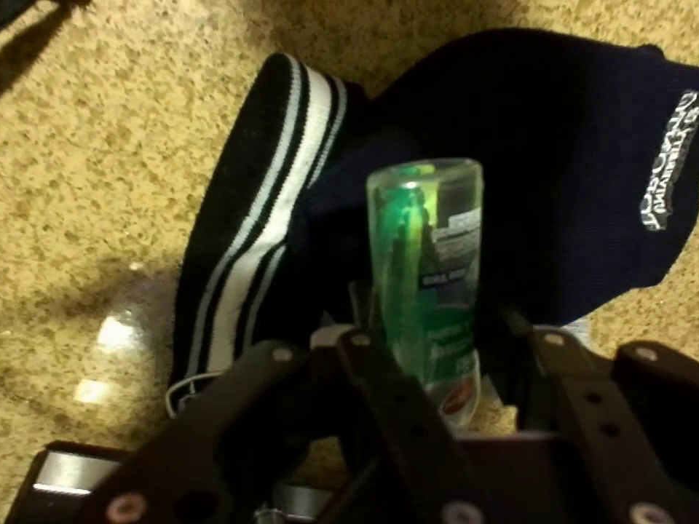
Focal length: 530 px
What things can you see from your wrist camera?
Clear and green container, dark striped knit fabric item, speckled countertop, black gripper
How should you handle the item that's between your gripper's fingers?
Grip the clear plastic gently so that it doesn't get crushed or slip.
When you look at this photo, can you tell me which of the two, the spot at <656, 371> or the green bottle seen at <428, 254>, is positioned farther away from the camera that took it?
the green bottle seen at <428, 254>
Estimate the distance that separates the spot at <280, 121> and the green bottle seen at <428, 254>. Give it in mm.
135 millimeters
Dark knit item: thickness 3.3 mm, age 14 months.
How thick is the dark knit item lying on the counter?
The dark knit item is 3.3 mm thick.
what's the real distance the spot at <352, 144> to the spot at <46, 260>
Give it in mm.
176 millimeters
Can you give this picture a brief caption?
Gripper around a clear and green container
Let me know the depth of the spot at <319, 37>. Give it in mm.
277 millimeters
